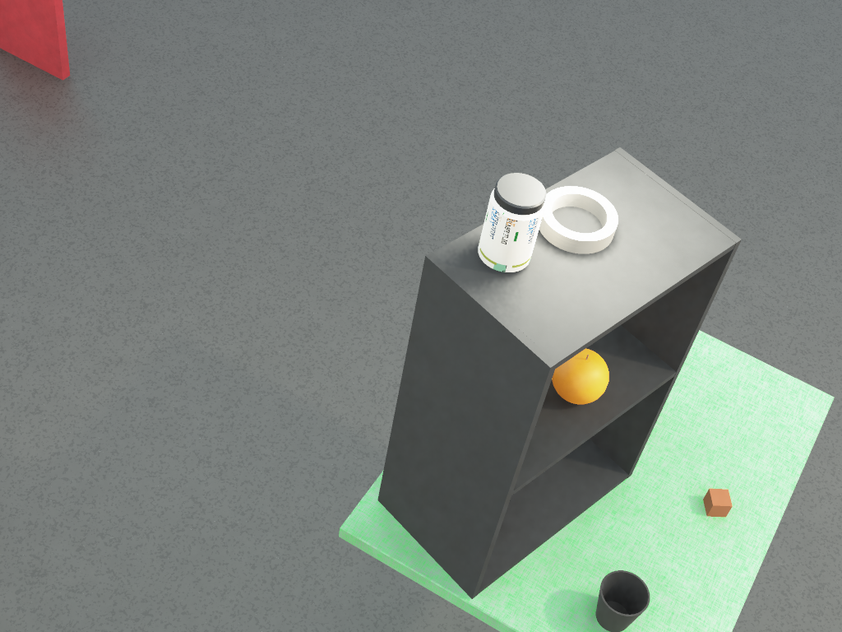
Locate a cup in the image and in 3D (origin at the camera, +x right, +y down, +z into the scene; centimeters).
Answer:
(621,600), at (31.7, 45.0, 191.7)

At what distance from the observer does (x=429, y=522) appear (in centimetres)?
188.9

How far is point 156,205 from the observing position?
365.5 cm

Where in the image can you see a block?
(717, 503)

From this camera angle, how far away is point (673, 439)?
2.161 metres

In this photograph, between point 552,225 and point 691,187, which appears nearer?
point 552,225

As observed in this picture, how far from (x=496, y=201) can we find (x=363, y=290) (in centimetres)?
206.1

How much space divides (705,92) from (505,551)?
2.879m

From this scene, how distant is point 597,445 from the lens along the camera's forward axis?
83.20 inches

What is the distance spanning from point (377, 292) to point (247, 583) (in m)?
1.012

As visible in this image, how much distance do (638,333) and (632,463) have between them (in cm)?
27.6

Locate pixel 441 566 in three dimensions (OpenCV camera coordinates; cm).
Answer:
(3.3, 39.8, 192.5)

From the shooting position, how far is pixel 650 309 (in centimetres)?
185.2

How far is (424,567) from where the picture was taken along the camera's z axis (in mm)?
1924

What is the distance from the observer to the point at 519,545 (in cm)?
196.0

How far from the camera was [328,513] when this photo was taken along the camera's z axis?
119.03 inches

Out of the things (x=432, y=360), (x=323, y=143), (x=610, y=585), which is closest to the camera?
(x=432, y=360)

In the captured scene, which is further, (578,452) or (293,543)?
(293,543)

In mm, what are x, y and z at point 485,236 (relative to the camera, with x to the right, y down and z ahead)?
(82, -101, 1538)
